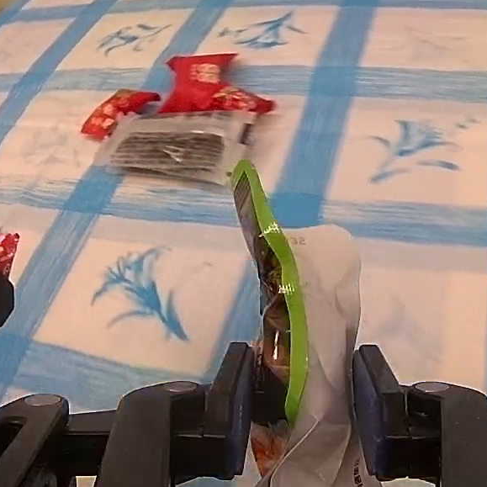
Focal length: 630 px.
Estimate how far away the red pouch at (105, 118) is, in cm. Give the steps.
Real size ≈ 4.9 cm
Edges: (83, 135), (144, 91)
Size in the image = √((144 - 83)² + (135 - 91)²) = 75 px
Depth = focal length · real size / size in the image = 630 · 4.9 / 75 = 41.2 cm
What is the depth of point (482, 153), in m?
0.333
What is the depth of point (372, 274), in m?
0.289
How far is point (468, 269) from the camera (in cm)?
28.3
